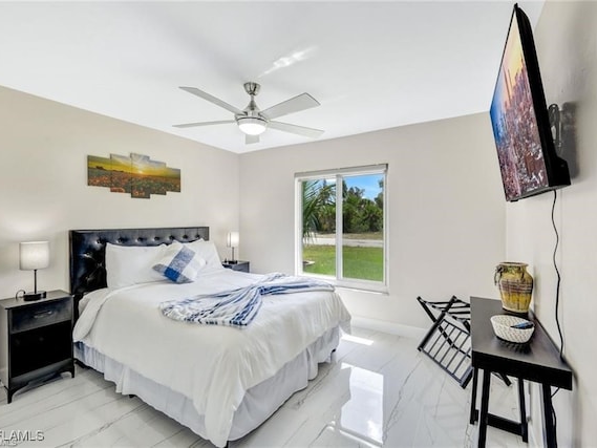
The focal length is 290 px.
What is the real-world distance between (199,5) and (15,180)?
2.32 metres

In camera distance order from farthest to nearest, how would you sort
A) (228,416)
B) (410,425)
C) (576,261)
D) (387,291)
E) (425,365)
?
(387,291) → (425,365) → (410,425) → (228,416) → (576,261)

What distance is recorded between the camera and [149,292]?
8.53 feet

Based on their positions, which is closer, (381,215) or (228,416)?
(228,416)

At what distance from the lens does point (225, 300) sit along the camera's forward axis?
2297 millimetres

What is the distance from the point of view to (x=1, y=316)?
2358mm

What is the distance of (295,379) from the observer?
2.27 meters

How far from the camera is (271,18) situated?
1.64m

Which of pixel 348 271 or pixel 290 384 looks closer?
pixel 290 384

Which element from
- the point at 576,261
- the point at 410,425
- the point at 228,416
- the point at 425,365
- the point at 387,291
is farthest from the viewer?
the point at 387,291

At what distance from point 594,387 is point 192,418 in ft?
6.52

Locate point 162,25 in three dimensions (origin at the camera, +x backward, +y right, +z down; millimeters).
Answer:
(-1714, -798, -1166)

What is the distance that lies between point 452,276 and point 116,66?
143 inches

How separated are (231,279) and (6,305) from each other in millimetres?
1767

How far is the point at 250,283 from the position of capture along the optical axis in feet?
9.75

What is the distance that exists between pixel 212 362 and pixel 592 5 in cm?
227

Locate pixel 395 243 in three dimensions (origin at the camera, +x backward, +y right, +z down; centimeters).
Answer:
(-347, 118, 24)

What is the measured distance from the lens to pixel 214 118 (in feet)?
10.6

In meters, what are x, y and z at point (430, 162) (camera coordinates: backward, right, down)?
(-3.23, 1.51, -0.71)

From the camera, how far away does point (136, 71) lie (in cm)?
223

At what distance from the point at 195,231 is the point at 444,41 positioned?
352 centimetres

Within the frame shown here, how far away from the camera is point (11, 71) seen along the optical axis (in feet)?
7.42
